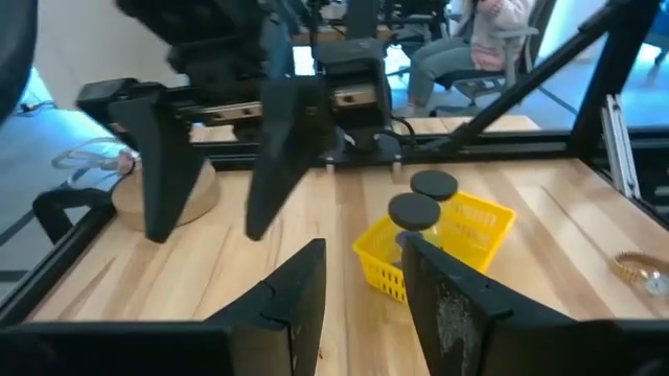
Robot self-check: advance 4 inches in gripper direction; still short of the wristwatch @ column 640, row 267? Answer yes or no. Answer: yes
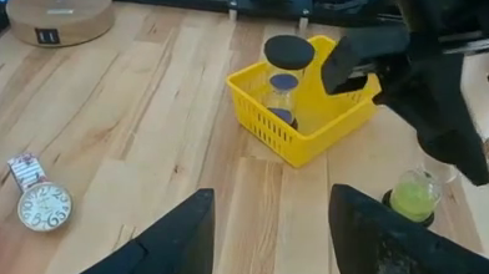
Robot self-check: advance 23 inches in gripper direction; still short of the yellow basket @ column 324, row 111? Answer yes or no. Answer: no
